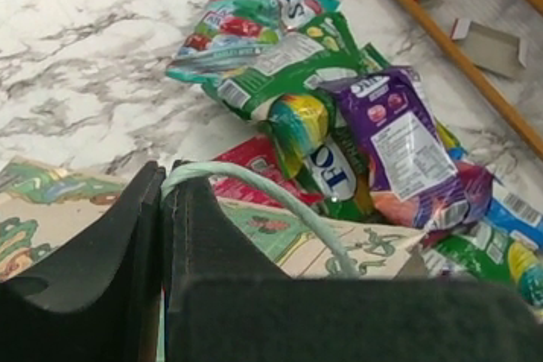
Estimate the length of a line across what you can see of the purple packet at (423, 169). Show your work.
Physical size ≈ 12.8 cm
Opposite edges: (383, 71), (448, 228)
Size in pixels = √((448 − 383)² + (228 − 71)²) = 170 px
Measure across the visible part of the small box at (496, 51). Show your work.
Physical size ≈ 8.3 cm
Opposite edges: (451, 35), (525, 62)
Size in pixels = √((525 − 451)² + (62 − 35)²) = 79 px
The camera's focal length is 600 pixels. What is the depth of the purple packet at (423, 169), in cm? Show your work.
Distance from the camera = focal length × physical size / size in pixels = 600 × 12.8 / 170 = 45.2 cm
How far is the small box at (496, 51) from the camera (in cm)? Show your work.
Distance from the camera = focal length × physical size / size in pixels = 600 × 8.3 / 79 = 63.0 cm
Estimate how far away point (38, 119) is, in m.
0.53
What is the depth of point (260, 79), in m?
0.49
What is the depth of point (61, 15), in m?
0.61
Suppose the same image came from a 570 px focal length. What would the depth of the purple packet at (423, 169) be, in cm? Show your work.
Distance from the camera = focal length × physical size / size in pixels = 570 × 12.8 / 170 = 42.9 cm
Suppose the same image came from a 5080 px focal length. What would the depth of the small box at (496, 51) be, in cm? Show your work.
Distance from the camera = focal length × physical size / size in pixels = 5080 × 8.3 / 79 = 533.7 cm
